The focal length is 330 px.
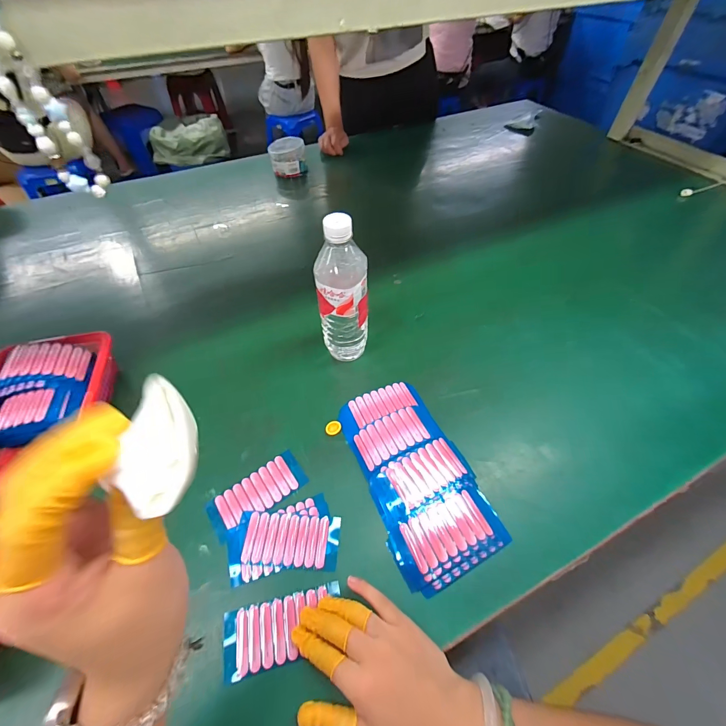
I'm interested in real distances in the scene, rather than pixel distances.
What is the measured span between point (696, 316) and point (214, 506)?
1008mm

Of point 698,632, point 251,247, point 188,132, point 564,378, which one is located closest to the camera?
point 564,378

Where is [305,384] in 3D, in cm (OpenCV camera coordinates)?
(-9.3, 3.4, 53.4)

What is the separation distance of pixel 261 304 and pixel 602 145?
130.5 cm

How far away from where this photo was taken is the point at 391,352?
54.6 centimetres

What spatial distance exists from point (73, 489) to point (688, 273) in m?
1.564

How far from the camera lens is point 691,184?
3.233ft

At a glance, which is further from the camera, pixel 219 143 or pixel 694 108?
pixel 219 143

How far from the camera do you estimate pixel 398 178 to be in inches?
48.06

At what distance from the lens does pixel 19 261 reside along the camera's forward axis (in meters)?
0.714

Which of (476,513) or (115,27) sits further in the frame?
(476,513)

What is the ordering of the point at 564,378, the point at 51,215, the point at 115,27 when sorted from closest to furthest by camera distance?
the point at 115,27, the point at 564,378, the point at 51,215

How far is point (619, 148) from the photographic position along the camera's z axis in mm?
1106

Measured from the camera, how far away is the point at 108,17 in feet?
0.754

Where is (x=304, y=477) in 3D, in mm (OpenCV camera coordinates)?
(-75, 146, 425)

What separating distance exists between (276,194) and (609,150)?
1133mm

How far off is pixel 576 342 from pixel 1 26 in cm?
68.7

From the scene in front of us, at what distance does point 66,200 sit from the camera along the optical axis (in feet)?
2.884

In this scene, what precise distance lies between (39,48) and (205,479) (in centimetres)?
40.8

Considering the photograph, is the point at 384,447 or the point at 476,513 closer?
the point at 476,513

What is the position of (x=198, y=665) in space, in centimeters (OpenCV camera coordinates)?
(-15.8, 29.1, 31.9)

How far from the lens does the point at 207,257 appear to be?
0.704 metres

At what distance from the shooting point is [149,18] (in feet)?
0.793
